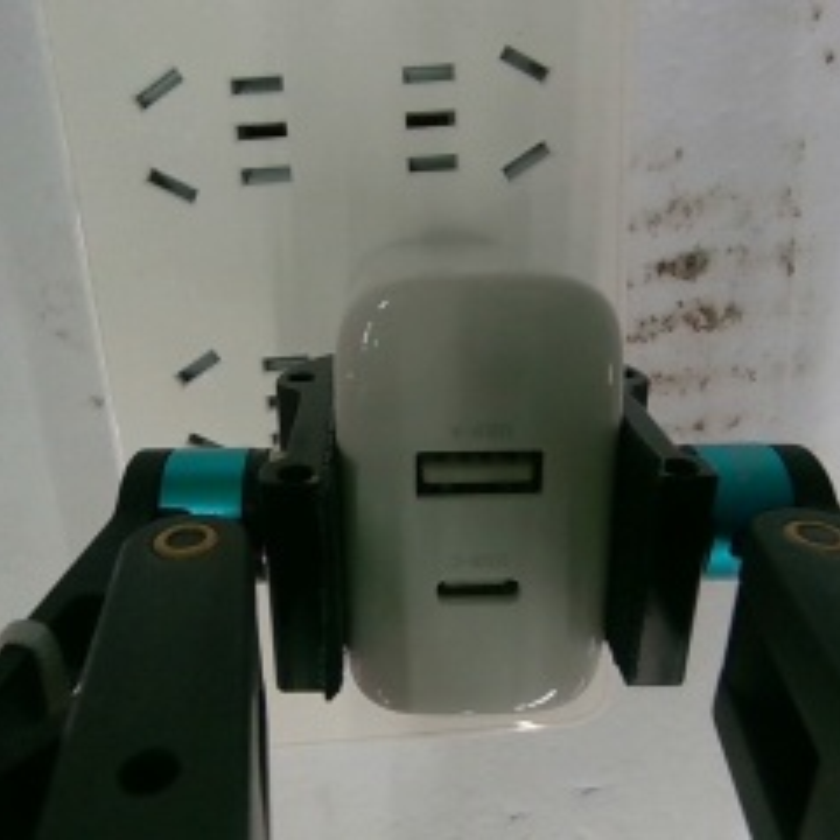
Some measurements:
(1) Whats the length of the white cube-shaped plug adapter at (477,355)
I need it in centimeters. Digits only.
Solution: 5.4
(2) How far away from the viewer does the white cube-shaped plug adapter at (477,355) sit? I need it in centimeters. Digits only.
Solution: 8.6
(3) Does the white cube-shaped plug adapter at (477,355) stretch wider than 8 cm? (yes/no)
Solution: no
